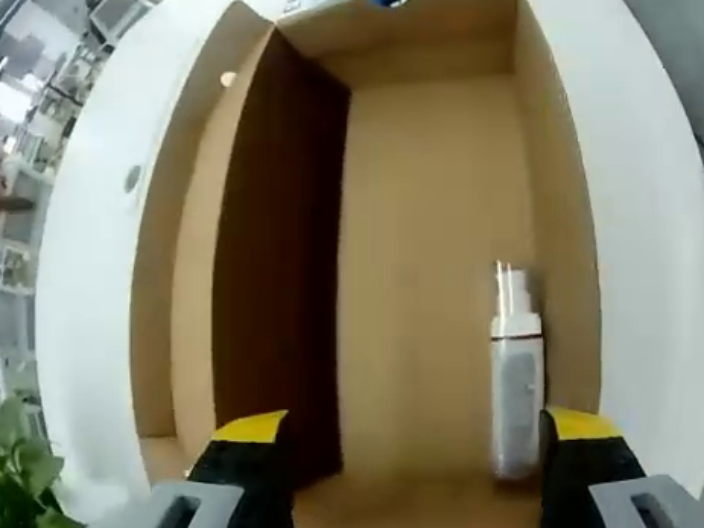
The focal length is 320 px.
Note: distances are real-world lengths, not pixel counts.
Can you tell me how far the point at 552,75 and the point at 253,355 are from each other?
0.19m

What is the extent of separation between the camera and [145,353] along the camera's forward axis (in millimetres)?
225

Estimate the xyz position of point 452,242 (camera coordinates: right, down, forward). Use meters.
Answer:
(0.060, -0.013, 0.188)

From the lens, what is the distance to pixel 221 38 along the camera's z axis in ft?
0.57

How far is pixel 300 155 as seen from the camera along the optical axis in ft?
0.64

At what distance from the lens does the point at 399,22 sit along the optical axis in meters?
0.16

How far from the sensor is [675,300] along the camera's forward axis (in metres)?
0.13

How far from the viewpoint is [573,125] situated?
9.2 centimetres

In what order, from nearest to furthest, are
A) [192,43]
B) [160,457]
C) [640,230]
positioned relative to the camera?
[640,230] < [160,457] < [192,43]

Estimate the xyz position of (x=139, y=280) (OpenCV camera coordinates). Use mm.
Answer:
(-185, 12, 231)

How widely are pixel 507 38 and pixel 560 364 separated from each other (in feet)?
0.65

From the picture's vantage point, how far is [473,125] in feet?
0.64

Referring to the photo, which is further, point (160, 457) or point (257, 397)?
point (160, 457)

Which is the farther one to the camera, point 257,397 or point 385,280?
point 385,280

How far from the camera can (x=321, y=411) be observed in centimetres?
19.1

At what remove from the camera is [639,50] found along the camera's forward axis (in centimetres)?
15.1

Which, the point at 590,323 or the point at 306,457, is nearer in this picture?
the point at 590,323

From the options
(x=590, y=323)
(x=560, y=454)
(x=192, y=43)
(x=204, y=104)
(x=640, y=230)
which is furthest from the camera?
(x=192, y=43)

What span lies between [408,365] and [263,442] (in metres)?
0.12

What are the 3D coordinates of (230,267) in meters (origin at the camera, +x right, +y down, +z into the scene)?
(-0.058, 0.001, 0.145)

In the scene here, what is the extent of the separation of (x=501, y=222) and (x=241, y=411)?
179 mm

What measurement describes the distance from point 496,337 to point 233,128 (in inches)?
6.89

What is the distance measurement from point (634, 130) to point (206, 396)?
1.055ft
